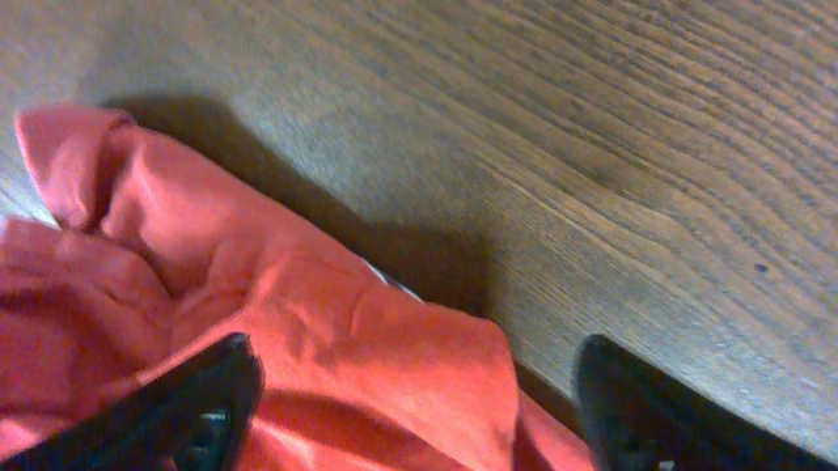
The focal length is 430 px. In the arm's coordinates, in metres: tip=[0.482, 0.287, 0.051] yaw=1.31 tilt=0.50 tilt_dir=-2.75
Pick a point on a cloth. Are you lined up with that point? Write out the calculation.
Cloth: pixel (178, 262)
Where the gripper would land: (423, 379)
Offset right in the picture ≈ -0.095 m
Offset up in the picture ≈ 0.022 m
Picture right, in the arm's axes = (cos(yaw), sin(yaw)) = (cos(1.31), sin(1.31)) = (0.258, 0.966)
Picture up, in the arm's axes = (-sin(yaw), cos(yaw)) = (-0.966, 0.258)
Move = offset right * picture right + offset up * picture up = -0.095 * (0.258, 0.966) + 0.022 * (-0.966, 0.258) = (-0.046, -0.086) m
Target = tip + move = (0.482, 0.287) + (-0.046, -0.086) = (0.436, 0.201) m
Distance to move = sqrt((-0.046)^2 + (-0.086)^2) = 0.098 m
Lined up (within 0.02 m)? 0.098 >= 0.02, so no
